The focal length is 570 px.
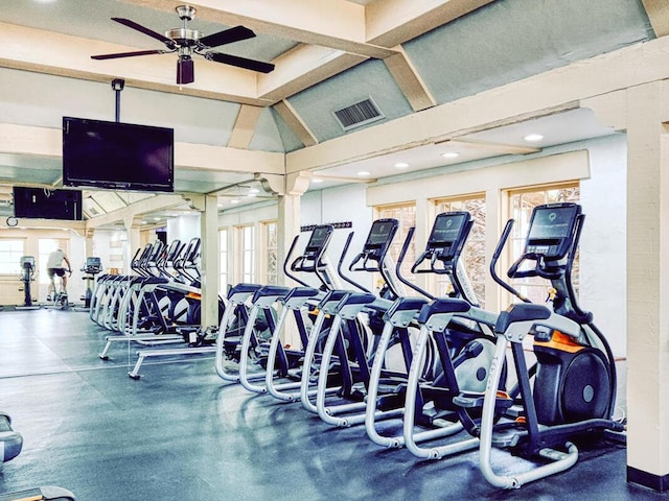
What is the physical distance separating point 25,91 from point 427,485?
4887 millimetres

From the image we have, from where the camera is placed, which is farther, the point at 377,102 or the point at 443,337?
the point at 377,102

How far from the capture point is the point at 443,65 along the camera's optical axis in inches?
170

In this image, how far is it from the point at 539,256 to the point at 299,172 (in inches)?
146

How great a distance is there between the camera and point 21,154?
5.60 metres

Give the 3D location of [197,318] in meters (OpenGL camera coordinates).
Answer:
(-1.92, -0.96, -7.97)

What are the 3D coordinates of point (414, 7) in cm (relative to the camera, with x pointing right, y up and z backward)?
(55, 167, -392)

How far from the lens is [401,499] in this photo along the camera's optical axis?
293 centimetres

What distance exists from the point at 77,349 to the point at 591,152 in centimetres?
669

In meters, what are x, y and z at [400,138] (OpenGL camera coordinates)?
(0.59, 1.00, -5.06)

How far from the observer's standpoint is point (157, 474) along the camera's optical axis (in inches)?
129

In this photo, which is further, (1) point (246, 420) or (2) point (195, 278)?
(2) point (195, 278)

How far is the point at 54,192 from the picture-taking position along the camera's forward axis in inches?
247

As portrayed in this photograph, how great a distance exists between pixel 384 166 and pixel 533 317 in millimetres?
4755

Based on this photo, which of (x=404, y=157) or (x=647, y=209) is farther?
(x=404, y=157)

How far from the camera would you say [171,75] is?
18.4ft

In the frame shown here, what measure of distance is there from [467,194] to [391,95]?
9.10 ft

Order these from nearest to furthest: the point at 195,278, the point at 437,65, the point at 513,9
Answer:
the point at 513,9, the point at 437,65, the point at 195,278

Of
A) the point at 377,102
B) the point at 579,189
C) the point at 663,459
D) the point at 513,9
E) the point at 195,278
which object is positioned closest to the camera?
the point at 663,459

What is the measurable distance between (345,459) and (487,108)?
2.62 m

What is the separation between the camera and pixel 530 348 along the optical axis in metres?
6.62

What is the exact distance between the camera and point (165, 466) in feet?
11.2

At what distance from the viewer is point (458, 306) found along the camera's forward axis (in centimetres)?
349
